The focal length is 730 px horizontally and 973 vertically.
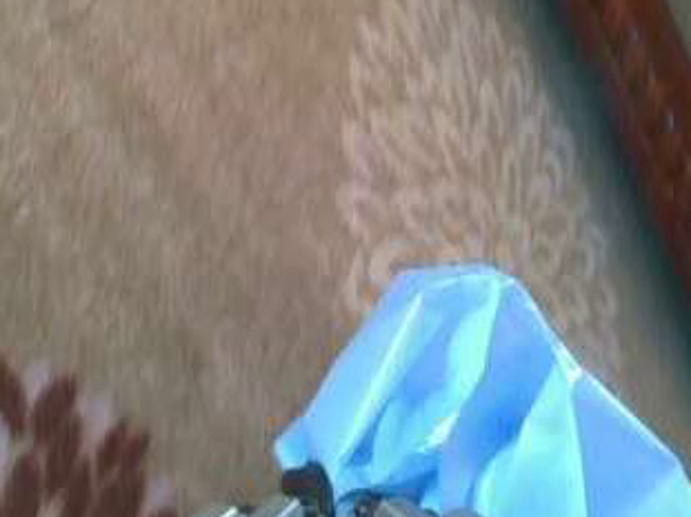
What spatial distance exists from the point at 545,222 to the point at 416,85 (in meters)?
0.209

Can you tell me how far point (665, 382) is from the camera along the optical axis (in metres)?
0.915

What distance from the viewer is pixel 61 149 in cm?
40.9

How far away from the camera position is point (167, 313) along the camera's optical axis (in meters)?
0.438

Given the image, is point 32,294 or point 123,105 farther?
point 123,105

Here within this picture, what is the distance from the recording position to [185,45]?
495mm

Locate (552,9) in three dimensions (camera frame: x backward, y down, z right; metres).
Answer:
(-0.929, -0.236, 0.258)

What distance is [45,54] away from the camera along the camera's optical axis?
415mm

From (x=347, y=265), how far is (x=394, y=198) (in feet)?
0.270

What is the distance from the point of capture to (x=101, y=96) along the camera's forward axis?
43.7 cm

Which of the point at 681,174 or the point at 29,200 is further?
the point at 681,174

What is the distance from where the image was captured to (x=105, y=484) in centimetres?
38.6

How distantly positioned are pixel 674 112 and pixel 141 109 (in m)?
0.540

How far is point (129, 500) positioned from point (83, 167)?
0.148 meters

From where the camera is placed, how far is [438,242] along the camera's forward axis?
0.652 metres

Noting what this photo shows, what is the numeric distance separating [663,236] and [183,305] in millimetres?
560

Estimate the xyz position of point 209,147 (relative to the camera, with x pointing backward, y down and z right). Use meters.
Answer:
(-0.490, -0.057, -0.094)

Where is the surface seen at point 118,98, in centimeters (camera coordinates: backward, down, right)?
(-44.6, -7.6, -14.3)

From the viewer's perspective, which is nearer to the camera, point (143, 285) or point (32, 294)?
point (32, 294)

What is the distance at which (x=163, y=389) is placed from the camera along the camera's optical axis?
424 mm

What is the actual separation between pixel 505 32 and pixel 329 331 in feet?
1.383

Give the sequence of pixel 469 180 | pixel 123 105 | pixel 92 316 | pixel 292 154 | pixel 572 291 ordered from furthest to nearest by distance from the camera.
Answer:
pixel 572 291, pixel 469 180, pixel 292 154, pixel 123 105, pixel 92 316

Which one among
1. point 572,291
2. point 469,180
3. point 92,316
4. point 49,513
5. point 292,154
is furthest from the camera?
point 572,291
